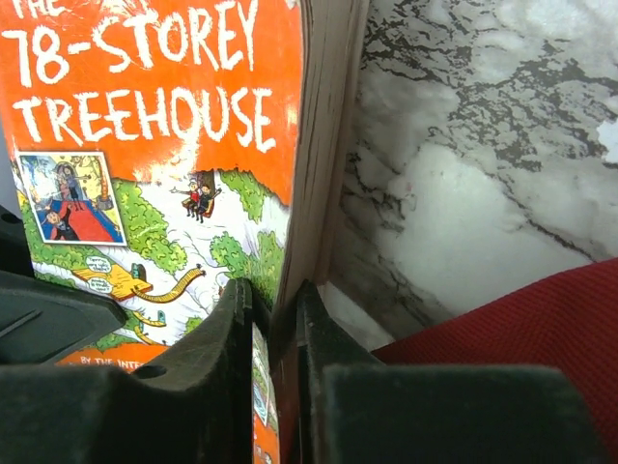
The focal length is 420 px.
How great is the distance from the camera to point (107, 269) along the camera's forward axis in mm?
156

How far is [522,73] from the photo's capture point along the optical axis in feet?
0.308

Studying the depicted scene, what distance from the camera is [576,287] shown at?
0.304 ft

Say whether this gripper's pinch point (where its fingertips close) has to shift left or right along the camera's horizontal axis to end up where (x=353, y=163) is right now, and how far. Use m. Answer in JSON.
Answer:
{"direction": "right", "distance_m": 0.025}

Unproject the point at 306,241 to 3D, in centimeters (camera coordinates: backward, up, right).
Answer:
(-13.5, -0.3, -0.1)

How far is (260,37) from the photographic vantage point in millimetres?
105

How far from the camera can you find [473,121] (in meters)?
0.104

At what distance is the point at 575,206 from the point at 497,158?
0.020 metres

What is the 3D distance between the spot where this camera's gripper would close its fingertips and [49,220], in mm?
88

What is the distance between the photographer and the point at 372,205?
0.441 feet

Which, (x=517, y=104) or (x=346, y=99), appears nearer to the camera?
(x=517, y=104)

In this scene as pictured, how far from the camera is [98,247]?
0.152 metres

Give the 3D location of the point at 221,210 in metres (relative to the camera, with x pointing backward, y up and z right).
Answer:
(-0.135, 0.007, -0.028)

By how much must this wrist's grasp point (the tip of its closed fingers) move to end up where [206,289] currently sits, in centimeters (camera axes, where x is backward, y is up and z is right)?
(-0.3, -0.1, -2.7)

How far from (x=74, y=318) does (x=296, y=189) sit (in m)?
0.118

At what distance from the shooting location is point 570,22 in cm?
8.5

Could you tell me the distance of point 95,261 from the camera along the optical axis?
0.155 meters

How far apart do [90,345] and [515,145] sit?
0.179 meters

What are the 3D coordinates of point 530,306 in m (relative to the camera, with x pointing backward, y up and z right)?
(-0.099, -0.017, 0.052)

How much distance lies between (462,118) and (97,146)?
0.356 feet

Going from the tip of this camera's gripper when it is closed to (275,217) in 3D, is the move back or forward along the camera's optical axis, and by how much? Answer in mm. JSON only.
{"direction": "back", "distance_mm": 24}

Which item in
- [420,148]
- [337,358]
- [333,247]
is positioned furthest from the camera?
[333,247]

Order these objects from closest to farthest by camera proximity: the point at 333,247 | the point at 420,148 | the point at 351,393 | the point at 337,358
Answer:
the point at 351,393 → the point at 337,358 → the point at 420,148 → the point at 333,247

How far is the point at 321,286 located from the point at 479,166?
7.7 centimetres

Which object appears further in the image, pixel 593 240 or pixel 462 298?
pixel 462 298

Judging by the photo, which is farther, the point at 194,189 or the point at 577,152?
the point at 194,189

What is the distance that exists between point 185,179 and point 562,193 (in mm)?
103
